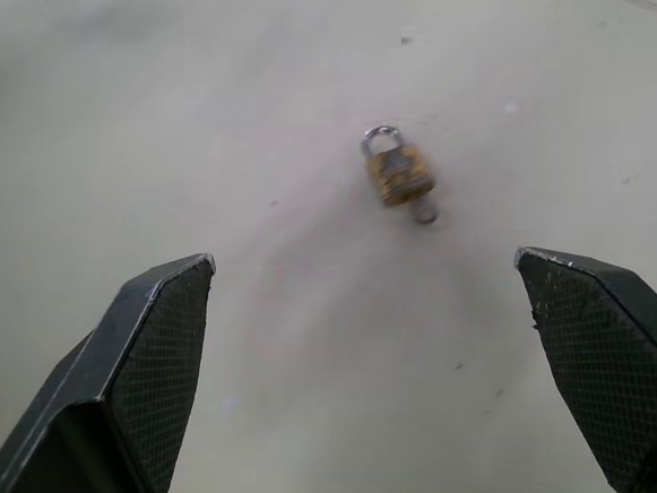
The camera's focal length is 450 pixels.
pixel x=641, y=452 to pixel x=613, y=472 dist (cm) ... 0.9
estimated depth of pixel x=641, y=452 (cm) ... 6.4
point-to-point distance pixel x=147, y=372–pixel x=128, y=383 (cm) ... 0.5
deeper object, pixel x=134, y=492 vs pixel x=382, y=204 ... pixel x=382, y=204
